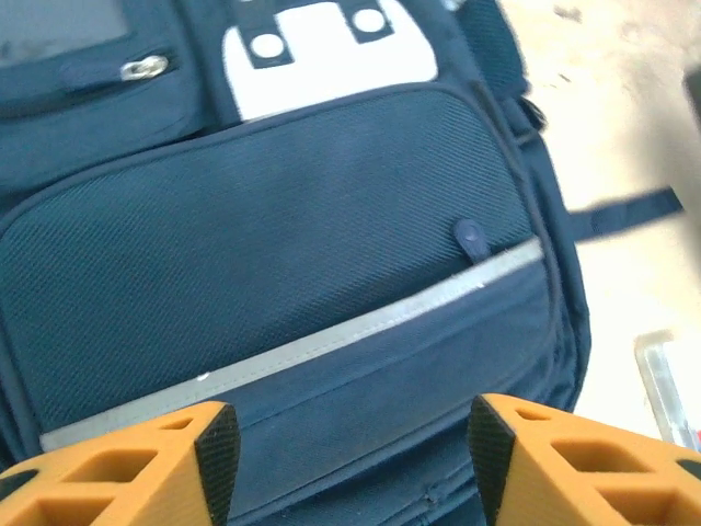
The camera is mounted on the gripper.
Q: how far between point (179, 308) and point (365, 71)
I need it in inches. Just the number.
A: 5.9
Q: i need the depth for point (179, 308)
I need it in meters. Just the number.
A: 0.174
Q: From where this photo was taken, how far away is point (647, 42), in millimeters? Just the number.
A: 391
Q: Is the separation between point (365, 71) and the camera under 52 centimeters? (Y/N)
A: Y
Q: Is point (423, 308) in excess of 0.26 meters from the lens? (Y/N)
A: N
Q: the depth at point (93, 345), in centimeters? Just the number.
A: 16.5
